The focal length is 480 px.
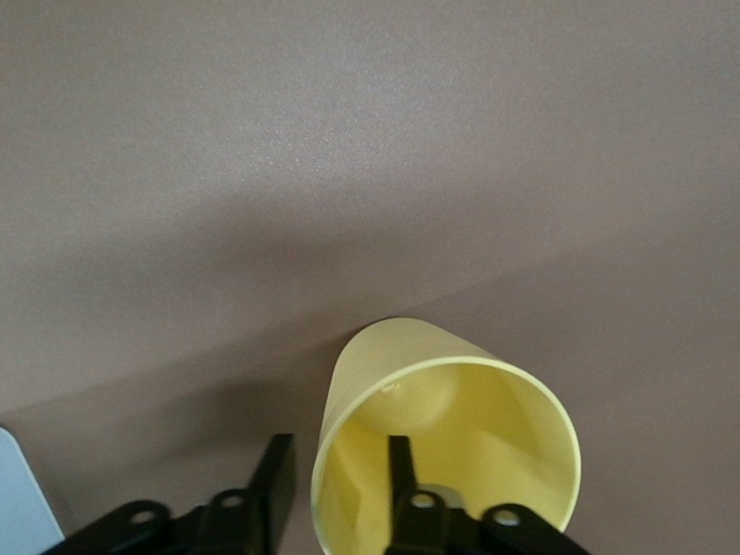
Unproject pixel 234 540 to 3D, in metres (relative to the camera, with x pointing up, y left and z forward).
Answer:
(-0.053, 0.028, 0.096)

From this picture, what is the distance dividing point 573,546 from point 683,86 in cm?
19.1

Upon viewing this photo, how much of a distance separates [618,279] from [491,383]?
8.1 centimetres

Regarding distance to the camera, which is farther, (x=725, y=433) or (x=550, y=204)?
(x=725, y=433)

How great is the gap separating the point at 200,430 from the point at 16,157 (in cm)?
12.7

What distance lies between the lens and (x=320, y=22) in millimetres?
178

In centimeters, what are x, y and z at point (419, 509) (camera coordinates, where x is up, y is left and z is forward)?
(-5.5, -1.2, 11.3)

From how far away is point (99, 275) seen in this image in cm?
18.6

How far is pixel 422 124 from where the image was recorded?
189mm

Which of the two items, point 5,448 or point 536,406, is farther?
point 5,448

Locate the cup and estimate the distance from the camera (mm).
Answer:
[467,401], 201 mm

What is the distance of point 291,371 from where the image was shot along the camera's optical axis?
0.674ft

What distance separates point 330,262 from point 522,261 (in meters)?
0.082

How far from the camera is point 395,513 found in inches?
4.80

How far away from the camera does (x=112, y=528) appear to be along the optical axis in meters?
0.104

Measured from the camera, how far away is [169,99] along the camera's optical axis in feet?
0.581

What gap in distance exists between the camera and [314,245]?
195 millimetres

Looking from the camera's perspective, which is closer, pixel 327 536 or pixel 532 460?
pixel 327 536
